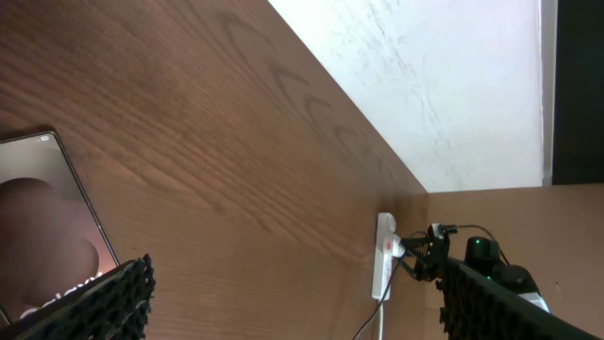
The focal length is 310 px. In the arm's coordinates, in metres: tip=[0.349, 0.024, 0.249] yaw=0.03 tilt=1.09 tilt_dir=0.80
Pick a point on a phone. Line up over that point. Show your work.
Phone: pixel (58, 254)
Spot straight below the gripper: (42, 249)
Offset right in the image ~ 0.011 m
Offset up in the image ~ -0.004 m
Image right, in the arm's axes = (cos(yaw), sin(yaw)) = (cos(0.03), sin(0.03)) = (1.000, 0.030)
Image up, in the arm's axes = (-sin(yaw), cos(yaw)) = (-0.030, 1.000)
Move = offset right * image right + offset up * image up = 0.011 * (1.000, 0.030) + (-0.004) * (-0.030, 1.000) = (0.011, -0.004) m
New position = tip + move = (0.349, 0.024) + (0.011, -0.004) = (0.360, 0.020) m
Distance to move = sqrt(0.011**2 + (-0.004)**2) = 0.012 m
Lined up before moving (within 0.02 m)? 0.012 < 0.02, so yes
